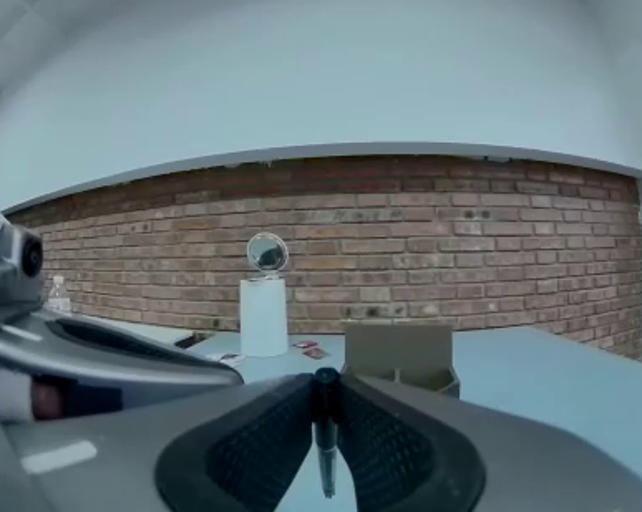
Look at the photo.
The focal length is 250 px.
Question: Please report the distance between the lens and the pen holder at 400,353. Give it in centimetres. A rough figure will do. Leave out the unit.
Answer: 33

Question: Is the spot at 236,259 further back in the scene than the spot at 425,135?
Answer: yes

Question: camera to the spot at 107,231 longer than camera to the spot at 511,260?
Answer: yes

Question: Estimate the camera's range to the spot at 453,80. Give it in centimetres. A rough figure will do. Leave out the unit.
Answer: 75

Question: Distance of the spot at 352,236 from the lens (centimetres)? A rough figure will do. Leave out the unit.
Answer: 89

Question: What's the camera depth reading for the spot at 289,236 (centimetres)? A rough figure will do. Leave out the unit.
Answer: 91

